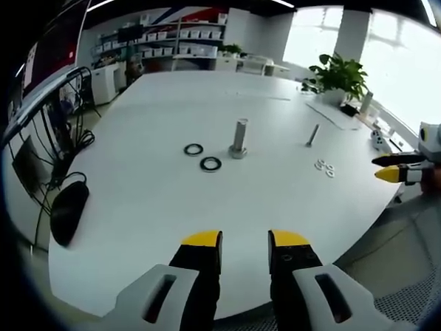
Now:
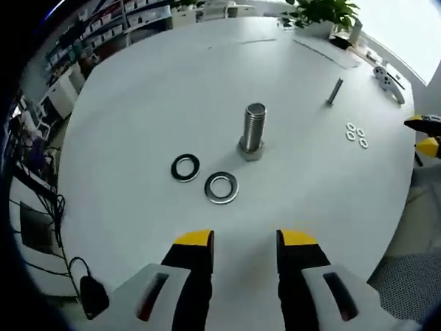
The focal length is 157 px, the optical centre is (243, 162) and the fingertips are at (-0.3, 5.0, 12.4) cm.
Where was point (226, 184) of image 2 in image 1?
[214, 164]
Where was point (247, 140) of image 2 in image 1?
[234, 142]
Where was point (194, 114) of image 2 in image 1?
[210, 127]
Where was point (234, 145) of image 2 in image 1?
[228, 147]
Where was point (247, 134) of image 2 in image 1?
[235, 139]
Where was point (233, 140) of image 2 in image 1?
[228, 144]
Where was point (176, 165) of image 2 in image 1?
[188, 147]
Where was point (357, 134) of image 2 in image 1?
[326, 167]
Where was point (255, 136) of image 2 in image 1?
[239, 139]
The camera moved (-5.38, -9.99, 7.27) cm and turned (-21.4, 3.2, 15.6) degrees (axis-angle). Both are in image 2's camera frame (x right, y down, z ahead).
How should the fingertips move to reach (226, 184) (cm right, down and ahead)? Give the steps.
Same point in image 1: (214, 164)
Lens distortion: small
Without the rotation = (214, 164) rotated by (21.4, -3.2, -15.6) degrees = (196, 113)
Disparity in y = 113 - 184 = -71 px
Pixels from centre = 113 - 162 = -49 px
Depth = (focal length × move down - pixels from centre × move ahead) / disparity = (157 × (-9.99) - (-49) × 7.27) / (-71) = (-1568.43 - (-356.23)) / (-71) = -1212.2 / (-71) = 17.1 cm
Right of the camera = (x - centre x) × depth / focal length = (226 - 243) × 17.1 / 157 = -1.9 cm
Down from the camera = (y - centre y) × depth / focal length = (184 - 162) × 17.1 / 157 = 2.4 cm
Offset = (right, down, depth) - fingertips = (-1.9, 2.4, 17.1) - (-0.3, 5.0, 12.4) = (-1.6, -2.6, 4.7) cm
Would closing now pinch that exact spot? no
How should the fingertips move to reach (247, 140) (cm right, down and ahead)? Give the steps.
Same point in image 1: (234, 142)
Lens distortion: small
Without the rotation = (234, 142) rotated by (21.4, -3.2, -15.6) degrees = (209, 82)
Disparity in y = 82 - 140 = -58 px
Pixels from centre = 82 - 162 = -80 px
Depth = (focal length × move down - pixels from centre × move ahead) / disparity = (157 × (-9.99) - (-80) × 7.27) / (-58) = (-1568.43 - (-581.6)) / (-58) = -986.83 / (-58) = 17.0 cm
Right of the camera = (x - centre x) × depth / focal length = (247 - 243) × 17.0 / 157 = 0.4 cm
Down from the camera = (y - centre y) × depth / focal length = (140 - 162) × 17.0 / 157 = -2.4 cm
Offset = (right, down, depth) - fingertips = (0.4, -2.4, 17.0) - (-0.3, 5.0, 12.4) = (0.7, -7.4, 4.6) cm
Would closing now pinch that exact spot? no
